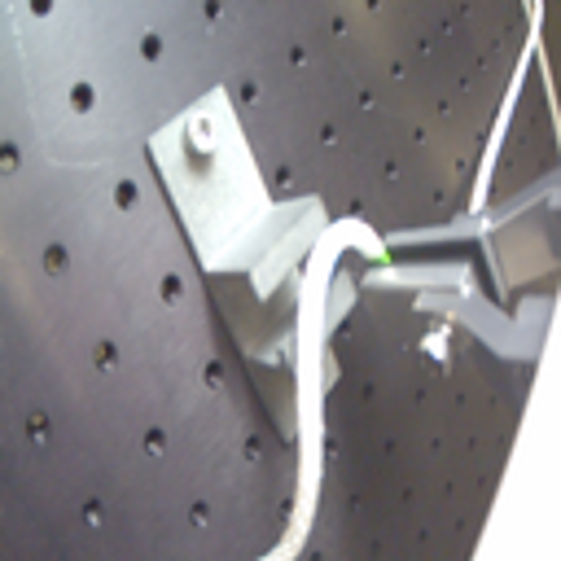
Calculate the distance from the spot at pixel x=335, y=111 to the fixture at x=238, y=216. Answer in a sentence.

The estimated distance from the fixture at x=238, y=216 to the spot at pixel x=335, y=111 is 2.1 inches.

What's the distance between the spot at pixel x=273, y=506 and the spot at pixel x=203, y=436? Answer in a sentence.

Between the spot at pixel x=273, y=506 and the spot at pixel x=203, y=436, the distance is 1.4 inches.

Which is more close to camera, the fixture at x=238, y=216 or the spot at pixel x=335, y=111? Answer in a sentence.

Measured from the camera, the closer of the fixture at x=238, y=216 and the spot at pixel x=335, y=111 is the fixture at x=238, y=216.

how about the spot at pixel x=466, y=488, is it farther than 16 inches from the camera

no

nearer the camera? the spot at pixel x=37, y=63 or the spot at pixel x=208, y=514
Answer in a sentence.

In the comparison between the spot at pixel x=37, y=63 and the spot at pixel x=208, y=514, the closer to the camera is the spot at pixel x=37, y=63.

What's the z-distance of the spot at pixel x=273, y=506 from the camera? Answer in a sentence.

The camera sees the spot at pixel x=273, y=506 at a depth of 6.0 inches.

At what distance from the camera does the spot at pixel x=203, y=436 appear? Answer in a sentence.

From where the picture was taken, the spot at pixel x=203, y=436 is about 5.4 inches away.

